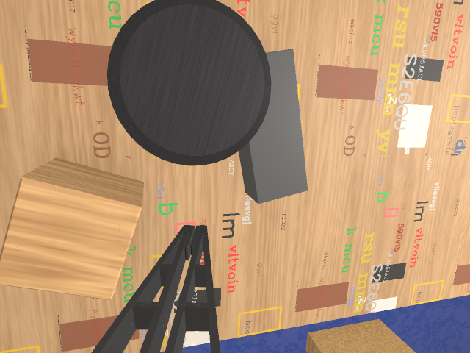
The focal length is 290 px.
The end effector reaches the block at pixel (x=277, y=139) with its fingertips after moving 2 inches to the right, 1 inch up and 4 inches forward.
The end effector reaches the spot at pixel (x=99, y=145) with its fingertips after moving 3 inches to the left, 1 inch up and 4 inches forward.
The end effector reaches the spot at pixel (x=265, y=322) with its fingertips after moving 2 inches to the right, 7 inches down and 4 inches forward.
